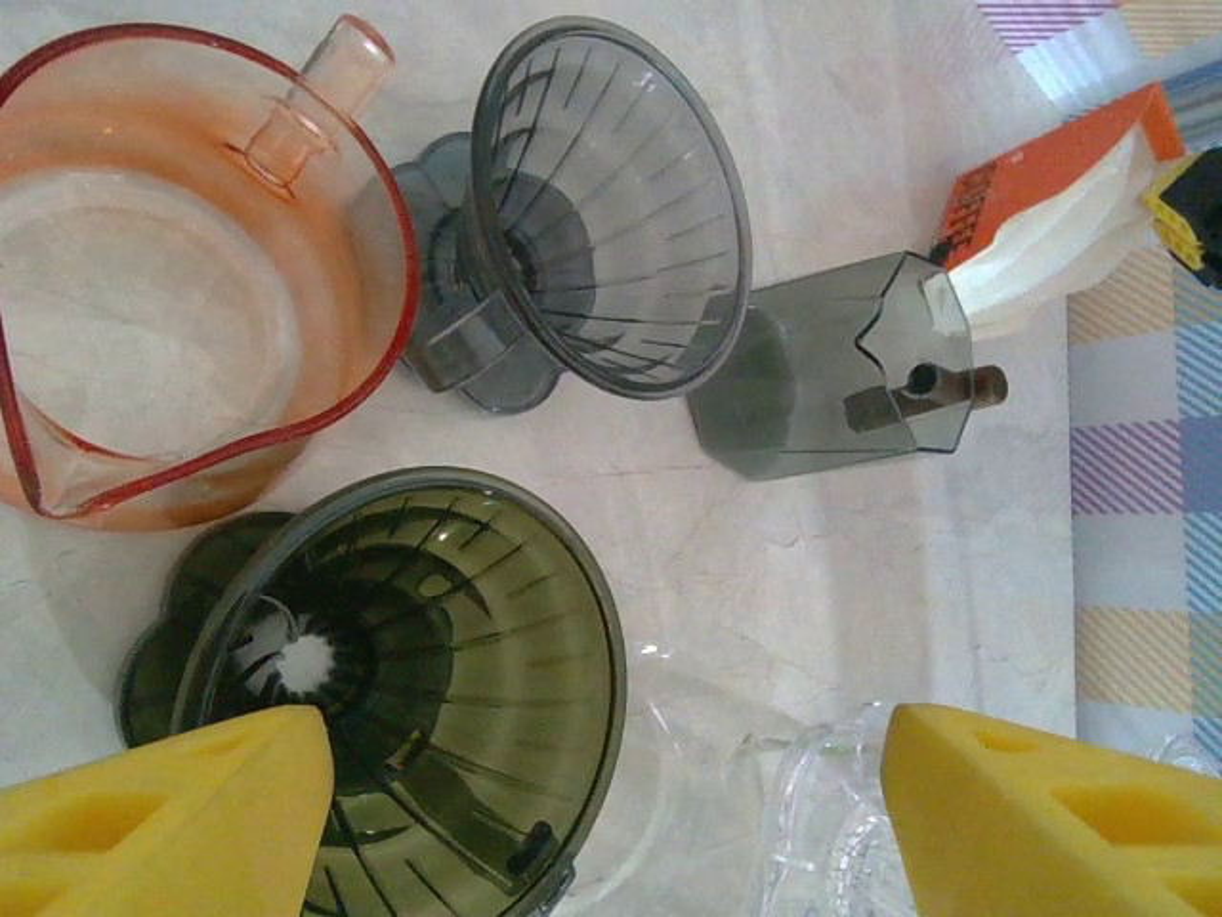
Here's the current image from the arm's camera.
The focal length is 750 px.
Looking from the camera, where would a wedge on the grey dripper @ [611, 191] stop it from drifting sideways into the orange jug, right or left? left
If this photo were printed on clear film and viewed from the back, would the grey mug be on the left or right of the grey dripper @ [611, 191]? left
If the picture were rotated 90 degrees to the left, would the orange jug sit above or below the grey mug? below
